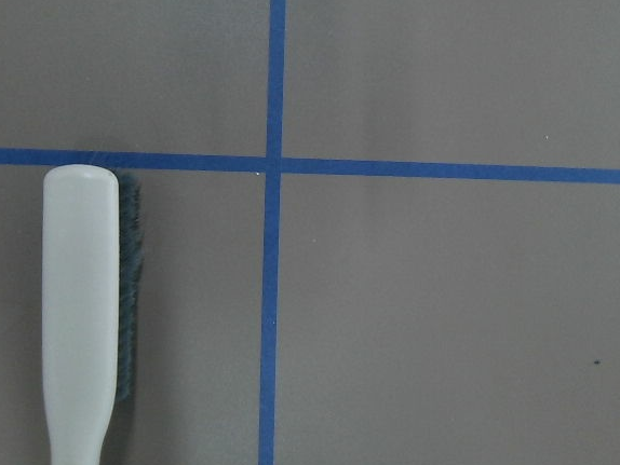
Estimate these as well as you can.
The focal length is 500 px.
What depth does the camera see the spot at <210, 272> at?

About 31.8 centimeters.

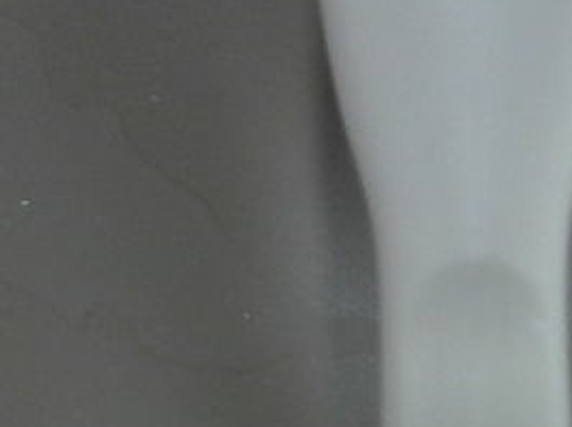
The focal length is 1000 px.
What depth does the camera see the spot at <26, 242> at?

About 29.4 centimeters.

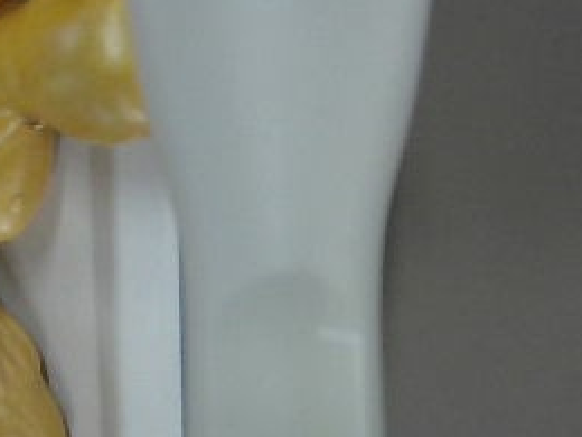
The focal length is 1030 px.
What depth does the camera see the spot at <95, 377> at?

About 29.4 centimeters.

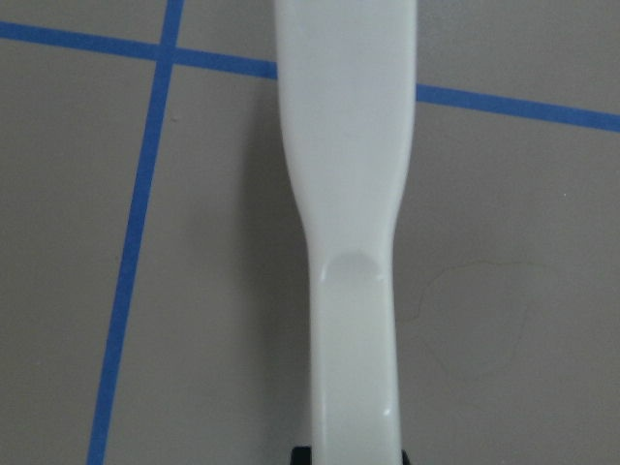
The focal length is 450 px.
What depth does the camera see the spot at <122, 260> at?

About 26.8 centimeters.

